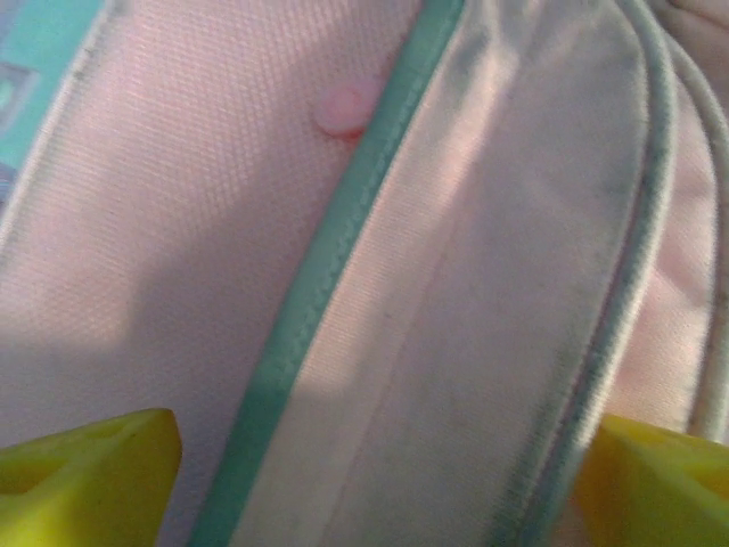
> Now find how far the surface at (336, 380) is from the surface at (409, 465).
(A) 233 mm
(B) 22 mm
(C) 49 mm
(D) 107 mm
B
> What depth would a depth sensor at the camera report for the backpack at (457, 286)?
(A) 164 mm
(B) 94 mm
B
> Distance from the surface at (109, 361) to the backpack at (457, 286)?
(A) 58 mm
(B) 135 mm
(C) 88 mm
C
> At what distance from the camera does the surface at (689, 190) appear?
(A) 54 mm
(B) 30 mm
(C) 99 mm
C
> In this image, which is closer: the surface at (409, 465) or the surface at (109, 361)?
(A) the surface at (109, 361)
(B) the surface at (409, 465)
B
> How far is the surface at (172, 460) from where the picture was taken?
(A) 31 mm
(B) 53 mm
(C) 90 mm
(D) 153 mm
C
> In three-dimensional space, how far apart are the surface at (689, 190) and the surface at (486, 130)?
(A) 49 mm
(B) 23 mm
A
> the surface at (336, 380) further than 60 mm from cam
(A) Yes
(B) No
A
